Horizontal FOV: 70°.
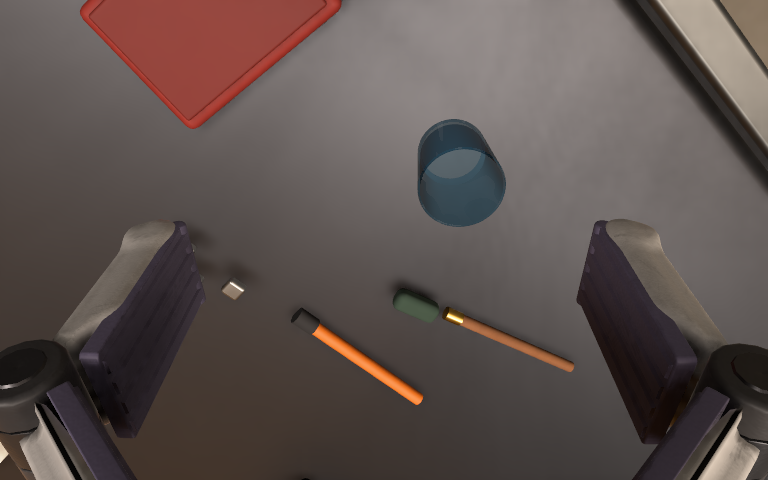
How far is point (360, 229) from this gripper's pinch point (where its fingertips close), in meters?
0.300

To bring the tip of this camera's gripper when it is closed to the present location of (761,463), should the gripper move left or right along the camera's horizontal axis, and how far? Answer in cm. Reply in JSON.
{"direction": "right", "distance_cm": 6.1}

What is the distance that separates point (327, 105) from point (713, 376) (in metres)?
0.332

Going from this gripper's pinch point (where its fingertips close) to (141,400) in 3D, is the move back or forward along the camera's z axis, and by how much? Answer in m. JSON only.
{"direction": "back", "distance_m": 0.026}

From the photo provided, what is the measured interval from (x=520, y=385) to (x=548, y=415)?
0.174 ft

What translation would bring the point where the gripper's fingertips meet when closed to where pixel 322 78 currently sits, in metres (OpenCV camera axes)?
(-0.043, -0.116, 0.238)

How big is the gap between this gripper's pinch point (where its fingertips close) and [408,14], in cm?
26.4

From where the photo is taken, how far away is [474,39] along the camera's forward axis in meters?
0.361

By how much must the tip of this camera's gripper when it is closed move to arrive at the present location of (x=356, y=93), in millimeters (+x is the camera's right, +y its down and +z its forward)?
(-20, -107, 243)

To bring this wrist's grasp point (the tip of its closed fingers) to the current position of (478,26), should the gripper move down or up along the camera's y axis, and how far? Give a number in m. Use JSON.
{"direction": "up", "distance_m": 0.145}

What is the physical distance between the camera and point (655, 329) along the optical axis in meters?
0.099

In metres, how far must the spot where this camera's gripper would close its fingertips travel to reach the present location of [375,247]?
0.308

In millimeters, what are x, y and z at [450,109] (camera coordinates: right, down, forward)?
(47, -92, 385)

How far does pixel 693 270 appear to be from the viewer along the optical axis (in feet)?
1.488

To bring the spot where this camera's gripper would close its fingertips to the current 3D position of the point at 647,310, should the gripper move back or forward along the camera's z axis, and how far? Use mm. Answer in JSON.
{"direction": "back", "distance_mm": 34}

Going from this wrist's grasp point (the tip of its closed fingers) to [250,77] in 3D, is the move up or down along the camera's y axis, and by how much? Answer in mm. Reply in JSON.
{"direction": "up", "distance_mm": 113}

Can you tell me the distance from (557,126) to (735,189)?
0.152 m

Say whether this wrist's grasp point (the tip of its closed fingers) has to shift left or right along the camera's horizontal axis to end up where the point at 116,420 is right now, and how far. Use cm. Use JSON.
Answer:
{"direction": "left", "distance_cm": 5.3}

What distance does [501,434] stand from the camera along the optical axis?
55.9cm

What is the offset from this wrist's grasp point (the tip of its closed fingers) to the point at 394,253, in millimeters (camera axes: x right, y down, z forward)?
(7, 6, 311)
